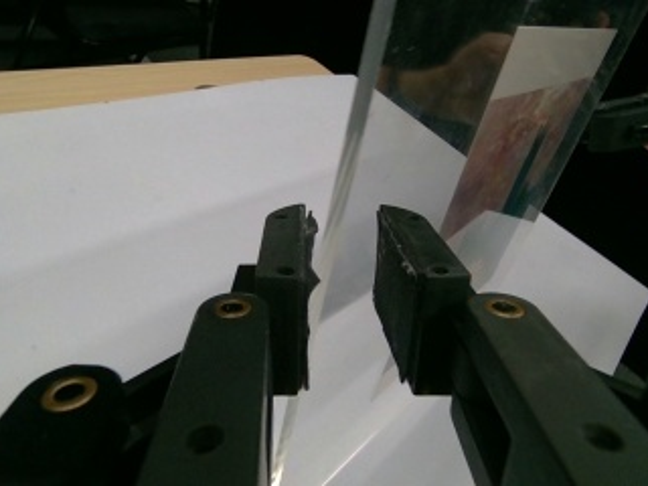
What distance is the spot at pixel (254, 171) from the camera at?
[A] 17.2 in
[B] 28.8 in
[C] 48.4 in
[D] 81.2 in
A
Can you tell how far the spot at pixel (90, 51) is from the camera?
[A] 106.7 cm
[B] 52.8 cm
A
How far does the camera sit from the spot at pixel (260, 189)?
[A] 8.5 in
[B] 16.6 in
B
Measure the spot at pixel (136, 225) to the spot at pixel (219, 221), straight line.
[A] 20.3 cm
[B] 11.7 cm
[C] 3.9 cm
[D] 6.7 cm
D
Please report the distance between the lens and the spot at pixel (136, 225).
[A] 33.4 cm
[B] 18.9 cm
A
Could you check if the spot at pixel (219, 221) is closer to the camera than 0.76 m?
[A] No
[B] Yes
B
